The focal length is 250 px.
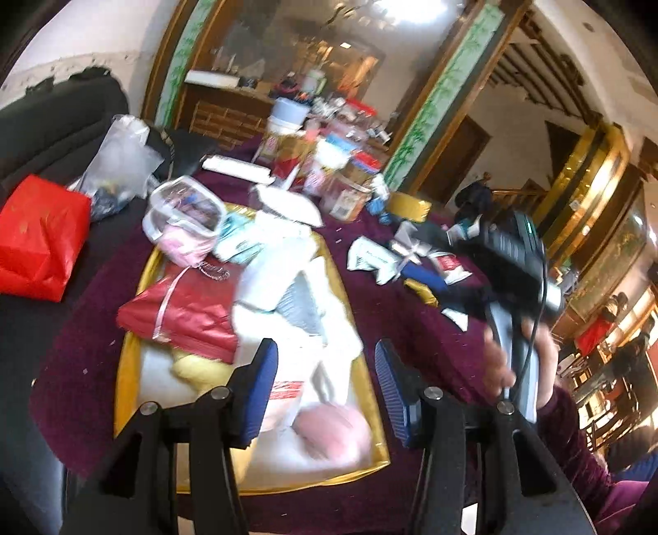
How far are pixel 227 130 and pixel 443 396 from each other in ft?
4.676

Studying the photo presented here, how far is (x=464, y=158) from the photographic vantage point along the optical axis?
4031 millimetres

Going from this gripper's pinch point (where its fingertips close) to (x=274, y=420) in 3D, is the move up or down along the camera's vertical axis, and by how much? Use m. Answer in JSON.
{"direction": "down", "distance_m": 0.064}

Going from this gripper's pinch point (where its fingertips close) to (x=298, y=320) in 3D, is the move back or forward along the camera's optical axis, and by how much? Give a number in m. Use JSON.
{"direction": "forward", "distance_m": 0.072}

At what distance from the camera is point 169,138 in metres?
0.904

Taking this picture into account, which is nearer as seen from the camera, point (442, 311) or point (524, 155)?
point (442, 311)

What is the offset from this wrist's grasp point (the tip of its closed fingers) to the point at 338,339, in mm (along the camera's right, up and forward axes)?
(10, -18, 81)

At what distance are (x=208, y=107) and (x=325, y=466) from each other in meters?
1.484

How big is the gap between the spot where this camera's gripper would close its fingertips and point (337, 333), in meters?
0.087

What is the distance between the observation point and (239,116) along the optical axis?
3.461 ft

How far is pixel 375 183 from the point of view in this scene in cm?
67.1

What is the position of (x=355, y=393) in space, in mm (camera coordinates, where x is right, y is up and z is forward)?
(25, -98, 198)

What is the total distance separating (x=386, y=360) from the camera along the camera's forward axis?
0.332 ft

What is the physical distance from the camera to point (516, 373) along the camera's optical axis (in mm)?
155

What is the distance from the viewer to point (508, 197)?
2.801 metres

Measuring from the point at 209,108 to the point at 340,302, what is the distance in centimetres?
134.4

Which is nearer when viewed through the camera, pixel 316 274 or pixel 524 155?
pixel 316 274

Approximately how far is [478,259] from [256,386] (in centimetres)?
18.6

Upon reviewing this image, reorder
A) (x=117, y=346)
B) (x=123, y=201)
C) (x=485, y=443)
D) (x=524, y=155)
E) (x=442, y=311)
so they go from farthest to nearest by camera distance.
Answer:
(x=524, y=155) → (x=123, y=201) → (x=442, y=311) → (x=117, y=346) → (x=485, y=443)

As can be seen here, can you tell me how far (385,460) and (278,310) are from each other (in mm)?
149

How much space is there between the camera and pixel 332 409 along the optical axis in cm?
17.9

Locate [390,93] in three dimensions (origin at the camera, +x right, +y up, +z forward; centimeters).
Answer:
(36.4, 105.5, 113.8)

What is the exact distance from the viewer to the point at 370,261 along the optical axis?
0.401m

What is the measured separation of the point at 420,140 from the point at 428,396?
5.317ft

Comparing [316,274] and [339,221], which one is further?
[339,221]

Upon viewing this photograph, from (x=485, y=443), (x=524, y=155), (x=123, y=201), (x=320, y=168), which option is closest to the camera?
(x=485, y=443)

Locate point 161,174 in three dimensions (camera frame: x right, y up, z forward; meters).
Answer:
(-0.694, 0.433, 0.833)
